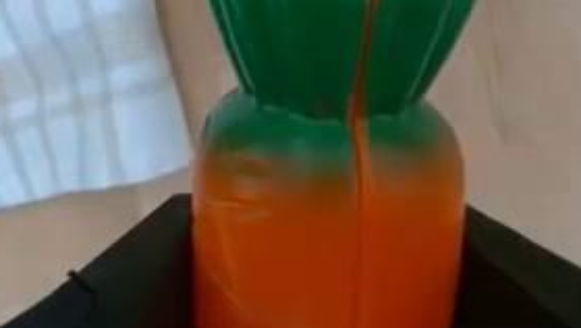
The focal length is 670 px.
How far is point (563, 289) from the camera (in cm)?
7.0
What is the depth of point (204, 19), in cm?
25.0
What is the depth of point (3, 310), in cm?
29.4
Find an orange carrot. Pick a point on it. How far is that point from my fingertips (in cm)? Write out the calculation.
Where the fingertips would meet: pixel (307, 220), depth ≈ 10.9 cm
Orange carrot: pixel (330, 243), depth ≈ 7.2 cm
Ahead = object depth - fingertip depth = 7.2 - 10.9 = -3.7 cm
Right of the fingertips ≈ -0.1 cm
Down from the fingertips ≈ -0.4 cm
Total distance = √(ahead² + right² + down²) = √((-3.7)² + (-0.1)² + (-0.4)²) = 3.7 cm
